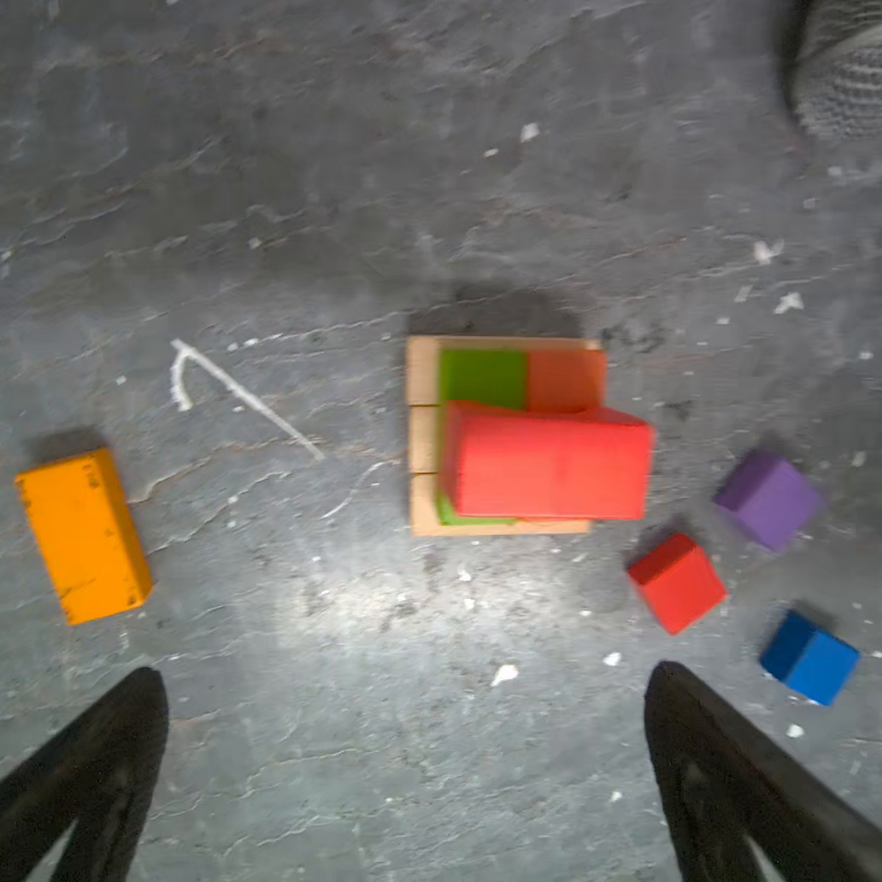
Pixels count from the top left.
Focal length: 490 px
### Along its longest axis, how long is the orange block near [73, 494]? Use centimeters. Round it. Digits only.
6

### Distance between the green block near [479, 375] and the orange block near [73, 494] please
Use centimeters. Round it. Digits only.
15

### The red block near [680, 586] width? Use centimeters. Round it. Digits only.
3

